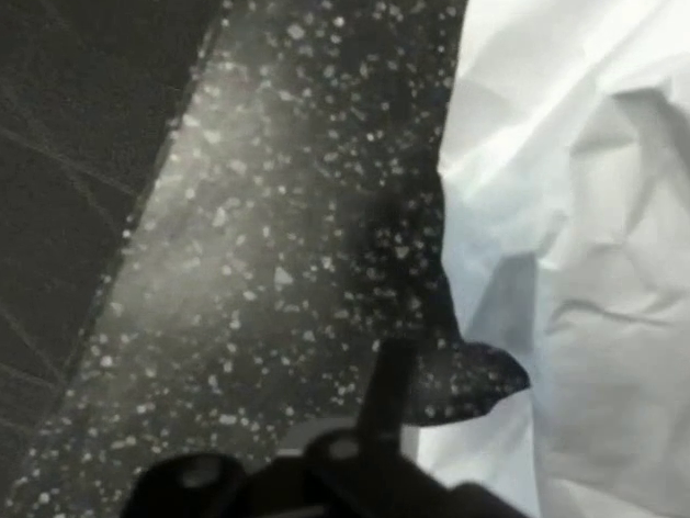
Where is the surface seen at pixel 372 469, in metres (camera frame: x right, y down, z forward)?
(0.004, 0.029, 0.111)

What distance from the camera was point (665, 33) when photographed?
0.124 m

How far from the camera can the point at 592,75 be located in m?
0.126

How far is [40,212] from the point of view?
1.100 meters

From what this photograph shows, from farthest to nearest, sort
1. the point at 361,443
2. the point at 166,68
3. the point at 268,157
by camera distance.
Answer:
the point at 166,68
the point at 268,157
the point at 361,443

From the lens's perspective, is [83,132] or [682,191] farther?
[83,132]

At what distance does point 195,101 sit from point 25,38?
954mm

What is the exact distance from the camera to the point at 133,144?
3.460 feet

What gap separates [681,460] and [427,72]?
0.088m

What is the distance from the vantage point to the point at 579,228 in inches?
4.96

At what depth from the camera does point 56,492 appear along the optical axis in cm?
20.0

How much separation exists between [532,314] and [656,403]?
2.6cm

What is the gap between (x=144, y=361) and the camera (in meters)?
0.187

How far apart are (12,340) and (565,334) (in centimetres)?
114.0

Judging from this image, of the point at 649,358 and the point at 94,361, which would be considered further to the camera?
the point at 94,361

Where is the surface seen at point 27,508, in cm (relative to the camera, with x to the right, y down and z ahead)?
(-7.2, 5.8, 20.2)

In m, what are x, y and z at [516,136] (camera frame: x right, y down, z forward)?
(0.028, -0.020, 0.131)

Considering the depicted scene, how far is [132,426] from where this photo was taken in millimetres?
193

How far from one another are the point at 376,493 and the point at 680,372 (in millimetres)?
59

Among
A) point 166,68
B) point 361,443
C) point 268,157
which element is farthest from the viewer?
point 166,68

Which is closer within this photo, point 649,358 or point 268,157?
point 649,358

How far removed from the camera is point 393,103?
6.42 inches

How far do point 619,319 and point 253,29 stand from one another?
0.090 meters
